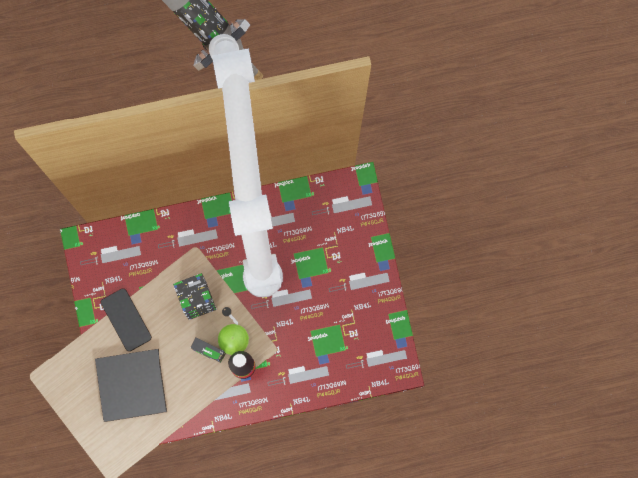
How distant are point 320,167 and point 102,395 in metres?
1.145

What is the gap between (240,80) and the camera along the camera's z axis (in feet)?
11.219

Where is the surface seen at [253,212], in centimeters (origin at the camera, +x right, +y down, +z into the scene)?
(-13.5, -5.5, 333.2)

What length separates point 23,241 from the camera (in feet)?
15.826

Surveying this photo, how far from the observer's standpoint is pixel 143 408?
3851 mm

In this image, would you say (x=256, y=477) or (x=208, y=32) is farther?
(x=256, y=477)

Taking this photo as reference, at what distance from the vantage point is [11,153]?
4862 millimetres

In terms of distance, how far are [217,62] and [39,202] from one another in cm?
157.7

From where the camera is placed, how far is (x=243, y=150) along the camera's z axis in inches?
132.88

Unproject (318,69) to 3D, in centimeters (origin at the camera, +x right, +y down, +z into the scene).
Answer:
(-0.1, -38.0, 359.4)

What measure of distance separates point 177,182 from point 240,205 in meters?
1.134

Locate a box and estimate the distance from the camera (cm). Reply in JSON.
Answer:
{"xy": [194, 296], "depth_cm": 374.0}

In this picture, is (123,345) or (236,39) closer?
(236,39)

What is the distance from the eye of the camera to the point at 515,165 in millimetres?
4871

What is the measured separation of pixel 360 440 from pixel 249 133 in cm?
160.5

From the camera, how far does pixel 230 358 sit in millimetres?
3752

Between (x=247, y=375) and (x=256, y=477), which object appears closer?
(x=247, y=375)

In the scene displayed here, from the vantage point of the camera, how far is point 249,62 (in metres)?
3.419
